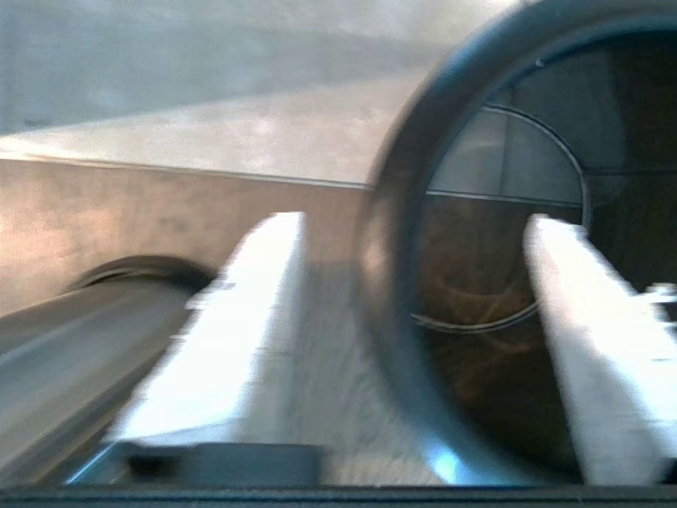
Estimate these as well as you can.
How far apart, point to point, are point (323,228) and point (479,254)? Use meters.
0.160 m
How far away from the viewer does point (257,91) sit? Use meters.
0.451 m
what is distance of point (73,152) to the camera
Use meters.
0.470 m
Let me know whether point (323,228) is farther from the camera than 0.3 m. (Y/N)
Y
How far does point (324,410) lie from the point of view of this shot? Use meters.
0.482 m
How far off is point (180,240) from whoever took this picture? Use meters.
0.472 m
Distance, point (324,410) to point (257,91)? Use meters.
0.330 m
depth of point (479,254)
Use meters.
0.455 m
